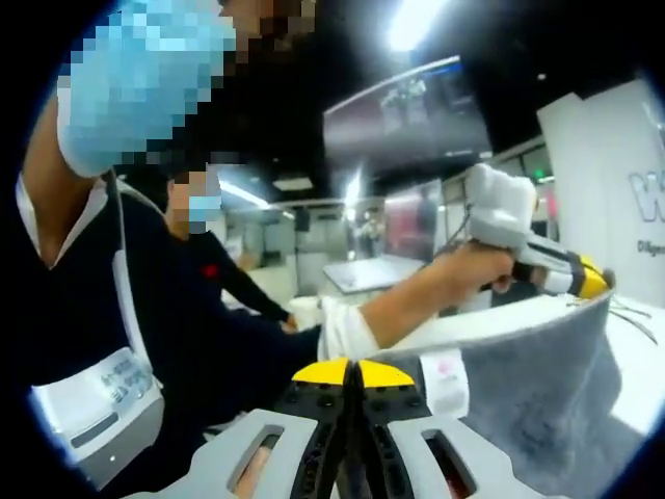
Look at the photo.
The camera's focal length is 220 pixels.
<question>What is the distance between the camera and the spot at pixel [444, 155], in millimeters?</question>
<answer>Roughly 514 millimeters.</answer>
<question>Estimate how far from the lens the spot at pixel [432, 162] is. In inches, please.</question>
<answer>Roughly 21.5 inches.</answer>
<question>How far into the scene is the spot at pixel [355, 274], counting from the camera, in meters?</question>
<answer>Roughly 0.630 meters.</answer>
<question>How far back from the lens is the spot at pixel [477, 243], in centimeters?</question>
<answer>Roughly 20.7 centimeters.</answer>
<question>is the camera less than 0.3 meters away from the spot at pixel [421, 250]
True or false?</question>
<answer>False.</answer>
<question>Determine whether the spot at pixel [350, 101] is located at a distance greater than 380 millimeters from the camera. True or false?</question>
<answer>True.</answer>
